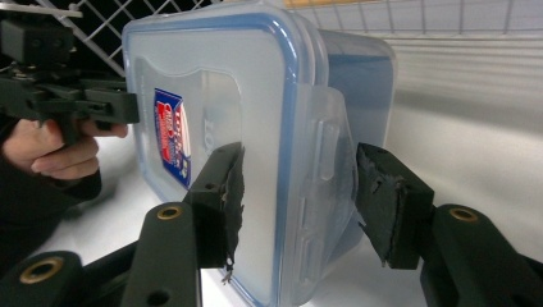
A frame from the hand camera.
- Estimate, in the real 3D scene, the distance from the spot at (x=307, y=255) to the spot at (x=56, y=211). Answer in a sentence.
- They're about 14.4 inches apart.
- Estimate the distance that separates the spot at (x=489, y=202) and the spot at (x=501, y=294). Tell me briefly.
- Somewhere around 4.3 inches.
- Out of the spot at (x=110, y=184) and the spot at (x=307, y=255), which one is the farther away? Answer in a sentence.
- My answer is the spot at (x=110, y=184).
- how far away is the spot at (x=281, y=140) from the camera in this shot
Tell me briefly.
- About 3.1 inches from the camera.
